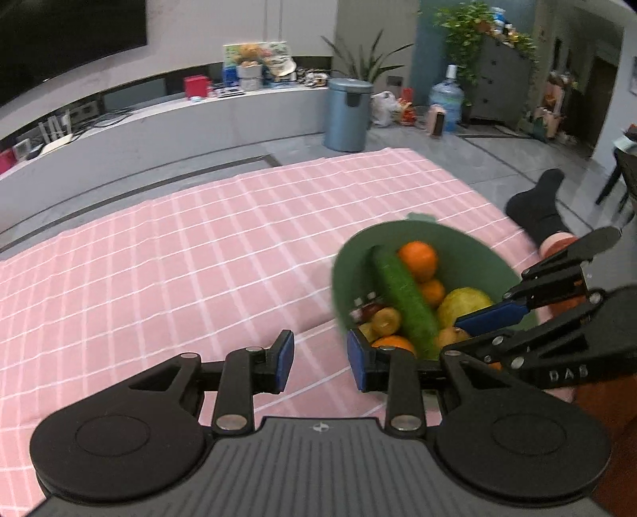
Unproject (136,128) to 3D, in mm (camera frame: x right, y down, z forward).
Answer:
(-922, -699, 1164)

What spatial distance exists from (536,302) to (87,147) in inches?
67.65

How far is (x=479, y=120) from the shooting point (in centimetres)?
248.9

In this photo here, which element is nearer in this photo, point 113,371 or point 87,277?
point 113,371

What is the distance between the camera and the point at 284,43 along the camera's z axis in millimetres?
1428

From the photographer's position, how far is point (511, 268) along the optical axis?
254 millimetres

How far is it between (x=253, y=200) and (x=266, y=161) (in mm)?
1098

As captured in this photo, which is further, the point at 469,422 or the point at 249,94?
the point at 249,94

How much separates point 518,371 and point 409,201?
394mm

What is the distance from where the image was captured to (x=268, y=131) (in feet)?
5.146

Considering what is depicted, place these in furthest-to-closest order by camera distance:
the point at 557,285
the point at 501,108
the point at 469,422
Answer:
the point at 501,108 → the point at 557,285 → the point at 469,422

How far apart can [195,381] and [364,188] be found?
451 mm

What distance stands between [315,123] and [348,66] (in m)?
0.549

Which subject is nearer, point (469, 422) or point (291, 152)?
point (469, 422)

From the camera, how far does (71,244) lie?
35.1 centimetres

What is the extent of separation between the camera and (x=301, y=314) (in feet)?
0.983

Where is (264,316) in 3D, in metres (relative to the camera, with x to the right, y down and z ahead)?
(-0.057, 0.049, 0.295)

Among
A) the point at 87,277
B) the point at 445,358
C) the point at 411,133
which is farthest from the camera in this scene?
the point at 411,133

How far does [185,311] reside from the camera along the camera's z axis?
29.1 centimetres

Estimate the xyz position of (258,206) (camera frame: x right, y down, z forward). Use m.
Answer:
(-0.093, -0.093, 0.433)

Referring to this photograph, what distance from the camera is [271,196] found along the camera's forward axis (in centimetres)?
45.2

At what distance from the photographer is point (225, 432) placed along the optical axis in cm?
5.7

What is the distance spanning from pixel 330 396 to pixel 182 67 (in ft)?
5.896
